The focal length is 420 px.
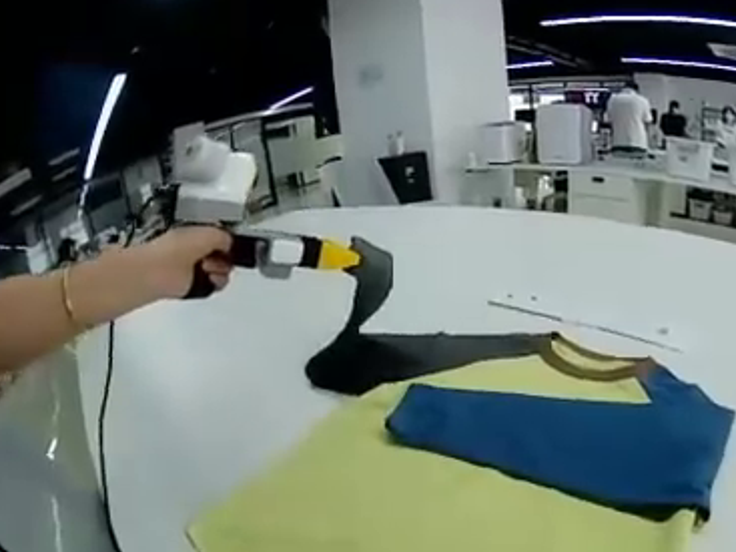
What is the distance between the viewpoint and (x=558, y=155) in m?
2.339

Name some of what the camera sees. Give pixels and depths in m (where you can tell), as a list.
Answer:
- dark sleeve (365, 308)
- blue sleeve (566, 442): 0.299 m

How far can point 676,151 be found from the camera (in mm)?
1793

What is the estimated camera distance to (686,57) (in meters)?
4.542

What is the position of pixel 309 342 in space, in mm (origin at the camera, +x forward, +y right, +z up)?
(609, -86, -93)

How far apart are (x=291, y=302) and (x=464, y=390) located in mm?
465

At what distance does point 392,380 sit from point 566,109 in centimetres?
235.5

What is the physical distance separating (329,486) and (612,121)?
14.895 feet

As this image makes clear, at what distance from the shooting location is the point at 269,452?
1.280ft

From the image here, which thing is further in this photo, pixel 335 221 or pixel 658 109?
pixel 658 109

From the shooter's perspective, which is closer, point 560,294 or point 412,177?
point 560,294

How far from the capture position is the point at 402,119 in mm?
3034

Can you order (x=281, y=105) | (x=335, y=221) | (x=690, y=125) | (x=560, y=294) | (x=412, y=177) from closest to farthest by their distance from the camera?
(x=560, y=294)
(x=335, y=221)
(x=412, y=177)
(x=690, y=125)
(x=281, y=105)

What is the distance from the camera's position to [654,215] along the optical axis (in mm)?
2366

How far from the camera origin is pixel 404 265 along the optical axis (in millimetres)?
863

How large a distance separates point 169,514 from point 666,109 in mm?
7211

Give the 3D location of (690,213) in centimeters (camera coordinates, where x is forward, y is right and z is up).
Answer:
(368.7, 343.0, 93.4)

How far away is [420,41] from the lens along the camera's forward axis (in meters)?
2.718
